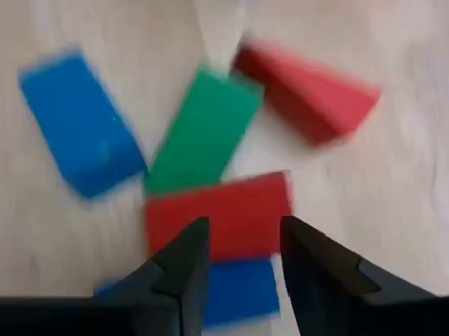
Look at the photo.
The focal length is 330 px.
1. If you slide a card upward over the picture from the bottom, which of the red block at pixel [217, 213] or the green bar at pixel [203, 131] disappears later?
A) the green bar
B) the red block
A
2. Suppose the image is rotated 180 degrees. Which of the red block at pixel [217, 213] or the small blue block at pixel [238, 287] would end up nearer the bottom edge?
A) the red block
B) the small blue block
A
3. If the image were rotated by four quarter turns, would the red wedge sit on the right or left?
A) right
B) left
A
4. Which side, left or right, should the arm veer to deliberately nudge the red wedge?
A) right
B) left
A
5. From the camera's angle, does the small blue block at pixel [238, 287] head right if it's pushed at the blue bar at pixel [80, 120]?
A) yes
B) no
B
